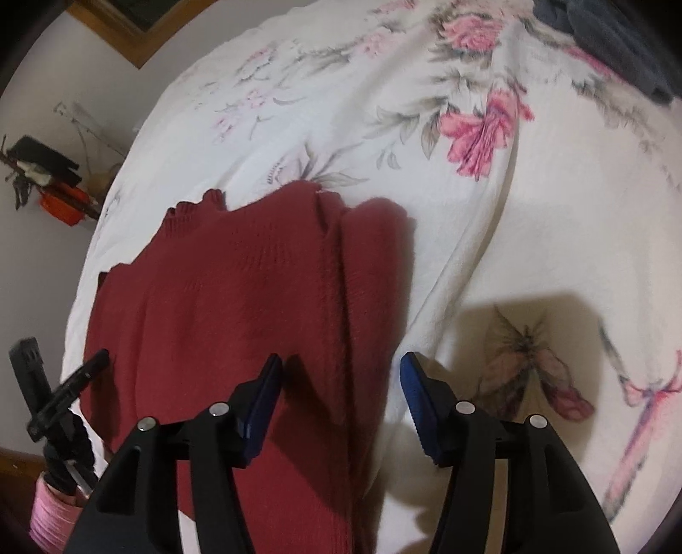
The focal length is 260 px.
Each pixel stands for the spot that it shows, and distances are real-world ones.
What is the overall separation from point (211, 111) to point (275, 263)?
1.721 feet

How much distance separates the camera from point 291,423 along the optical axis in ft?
0.38

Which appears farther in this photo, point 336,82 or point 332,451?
point 336,82

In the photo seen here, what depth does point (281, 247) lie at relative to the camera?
148 millimetres

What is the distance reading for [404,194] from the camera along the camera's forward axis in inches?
6.51

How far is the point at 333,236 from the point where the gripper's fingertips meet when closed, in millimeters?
66

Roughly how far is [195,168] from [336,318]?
0.39m

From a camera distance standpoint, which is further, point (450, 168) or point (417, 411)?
point (450, 168)

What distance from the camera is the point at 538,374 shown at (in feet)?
0.31

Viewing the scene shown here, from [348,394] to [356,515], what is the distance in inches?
2.98

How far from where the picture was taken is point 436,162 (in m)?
0.16

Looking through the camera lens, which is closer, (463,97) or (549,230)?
(549,230)

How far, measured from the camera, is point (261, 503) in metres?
0.11

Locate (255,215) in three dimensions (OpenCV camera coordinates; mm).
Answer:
(-60, -52, 173)

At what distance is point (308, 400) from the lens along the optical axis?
11.6cm

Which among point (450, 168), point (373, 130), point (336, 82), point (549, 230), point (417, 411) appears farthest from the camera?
point (336, 82)

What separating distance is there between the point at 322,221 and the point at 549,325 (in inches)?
5.34

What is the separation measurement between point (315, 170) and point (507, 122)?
0.15m

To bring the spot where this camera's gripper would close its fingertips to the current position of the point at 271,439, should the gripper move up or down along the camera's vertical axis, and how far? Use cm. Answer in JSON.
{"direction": "down", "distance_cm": 4.0}

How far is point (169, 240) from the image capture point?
0.849ft

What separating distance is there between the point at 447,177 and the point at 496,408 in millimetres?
141

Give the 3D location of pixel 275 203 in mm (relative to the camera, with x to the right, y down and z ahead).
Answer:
(-44, -59, 168)

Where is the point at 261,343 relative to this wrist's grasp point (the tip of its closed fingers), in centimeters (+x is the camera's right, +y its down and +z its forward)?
(-4.3, -0.8, 0.4)

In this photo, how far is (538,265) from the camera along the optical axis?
0.11 metres

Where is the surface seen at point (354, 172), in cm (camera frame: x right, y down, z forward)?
(1.1, -9.2, 19.2)

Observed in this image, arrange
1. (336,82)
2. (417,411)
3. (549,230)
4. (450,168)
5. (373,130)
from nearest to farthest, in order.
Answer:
(417,411), (549,230), (450,168), (373,130), (336,82)

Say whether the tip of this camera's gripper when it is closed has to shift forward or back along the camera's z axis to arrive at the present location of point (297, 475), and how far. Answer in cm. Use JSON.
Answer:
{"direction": "back", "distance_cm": 2.4}
